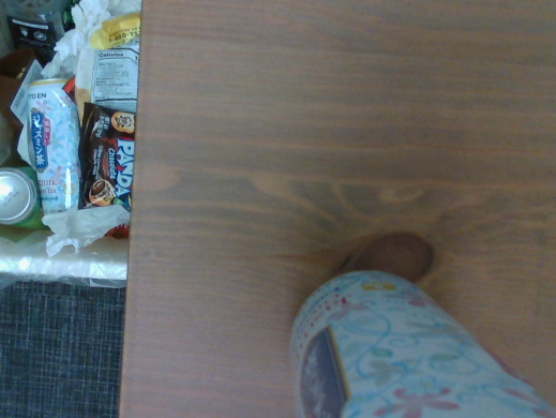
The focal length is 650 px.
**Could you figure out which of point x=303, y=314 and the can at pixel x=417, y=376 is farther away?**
point x=303, y=314

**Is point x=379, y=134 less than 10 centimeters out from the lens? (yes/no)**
No.

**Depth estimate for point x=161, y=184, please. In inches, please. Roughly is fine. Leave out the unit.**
9

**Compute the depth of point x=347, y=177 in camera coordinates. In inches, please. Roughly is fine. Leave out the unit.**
9

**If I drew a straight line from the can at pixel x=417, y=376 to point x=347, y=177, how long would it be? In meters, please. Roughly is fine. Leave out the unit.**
0.10

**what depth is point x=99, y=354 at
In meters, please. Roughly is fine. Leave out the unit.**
1.01

